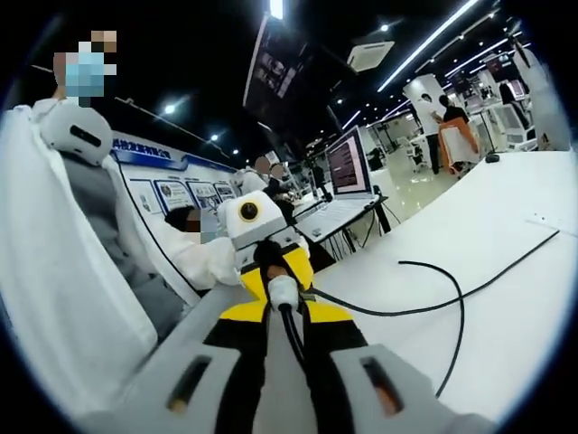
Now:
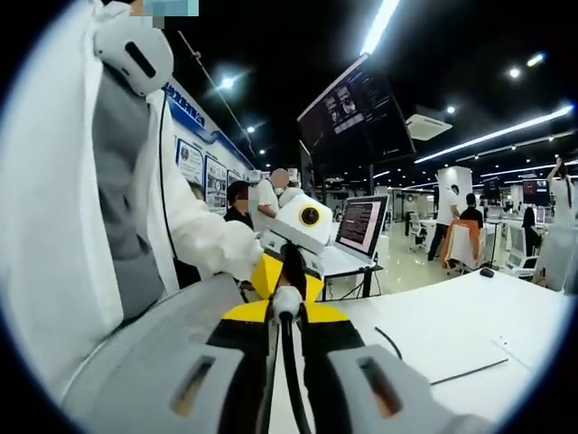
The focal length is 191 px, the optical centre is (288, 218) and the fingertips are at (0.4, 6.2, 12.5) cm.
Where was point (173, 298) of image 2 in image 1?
[193, 312]
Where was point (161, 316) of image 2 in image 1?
[185, 330]
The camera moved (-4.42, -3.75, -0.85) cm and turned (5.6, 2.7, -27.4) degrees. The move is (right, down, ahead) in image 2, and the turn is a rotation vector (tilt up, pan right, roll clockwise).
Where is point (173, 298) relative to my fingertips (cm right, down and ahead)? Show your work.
Same point in image 1: (193, 312)
Lens distortion: too large to triangulate
Depth: about 22.4 cm
Right of the camera: about -16.8 cm
Down from the camera: about 11.7 cm
From the fingertips = (right, down, depth) - fingertips = (-16.8, 11.7, 22.4) - (0.4, 6.2, 12.5) = (-17.2, 5.5, 9.9) cm
Between the fingers? no
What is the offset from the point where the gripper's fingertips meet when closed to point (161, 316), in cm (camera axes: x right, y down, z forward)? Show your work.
Same point in image 1: (185, 330)
Lens distortion: too large to triangulate
Depth: about 18.6 cm
Right of the camera: about -16.9 cm
Down from the camera: about 12.9 cm
From the fingertips = (right, down, depth) - fingertips = (-16.9, 12.9, 18.6) - (0.4, 6.2, 12.5) = (-17.3, 6.7, 6.1) cm
Between the fingers? no
